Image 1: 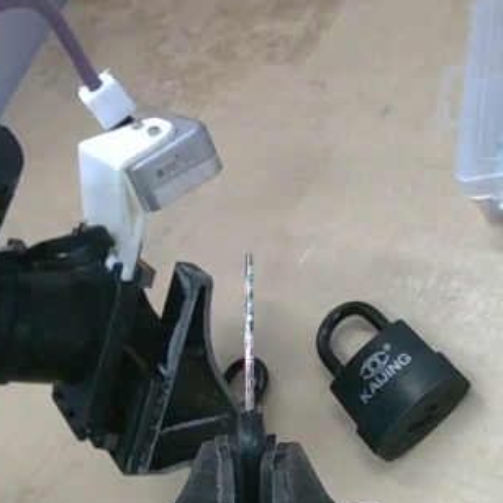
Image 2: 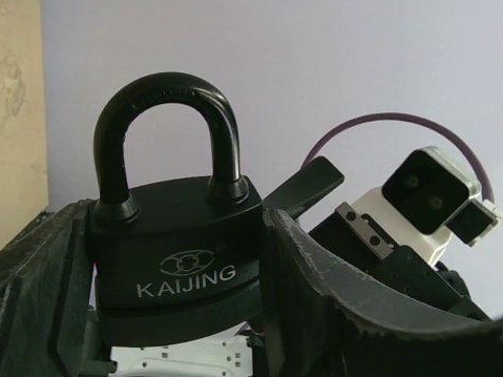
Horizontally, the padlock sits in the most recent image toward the left.
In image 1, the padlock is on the right.
